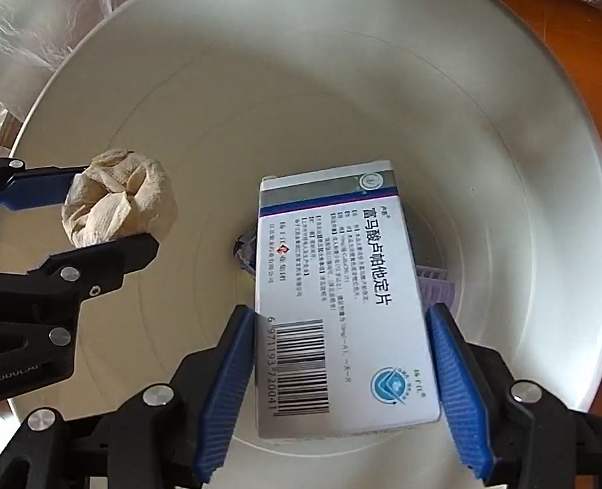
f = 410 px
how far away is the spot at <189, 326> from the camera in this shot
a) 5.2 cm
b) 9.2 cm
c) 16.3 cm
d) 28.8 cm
d)
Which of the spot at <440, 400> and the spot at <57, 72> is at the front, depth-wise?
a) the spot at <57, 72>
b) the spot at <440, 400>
b)
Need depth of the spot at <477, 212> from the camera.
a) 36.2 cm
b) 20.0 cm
b)
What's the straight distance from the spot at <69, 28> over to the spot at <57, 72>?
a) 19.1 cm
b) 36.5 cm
b)
